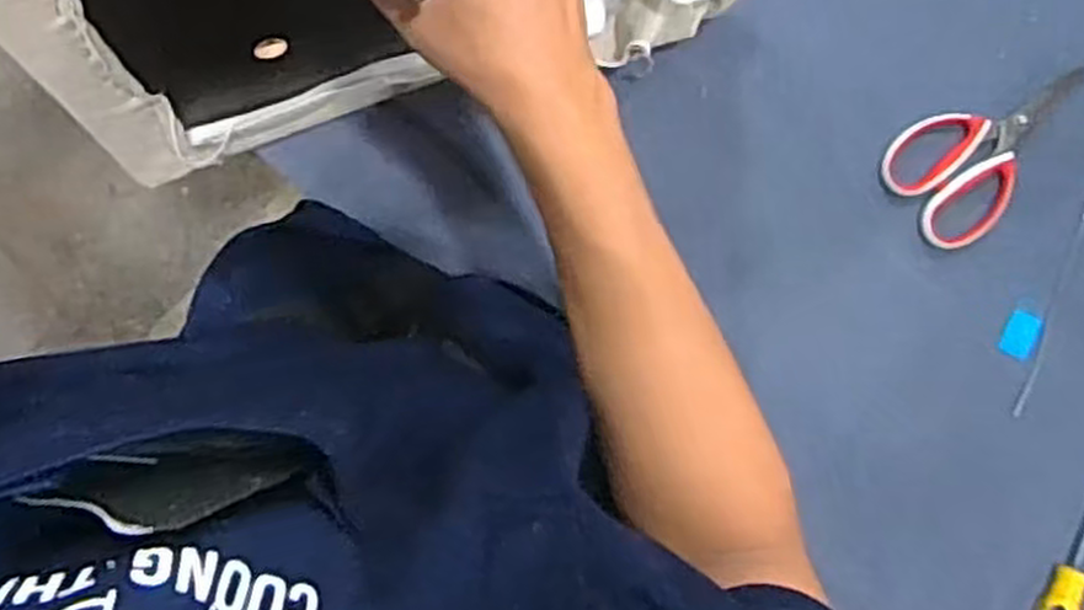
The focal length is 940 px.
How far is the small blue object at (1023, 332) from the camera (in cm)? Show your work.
Endpoints: (1032, 312), (1010, 357)
True size ~ 4.1 cm
Size in pixels = sqrt((1032 - 1010)**2 + (357 - 312)**2) = 50 px
Depth = focal length * true size / size in pixels = 940 * 4.1 / 50 = 77.1 cm
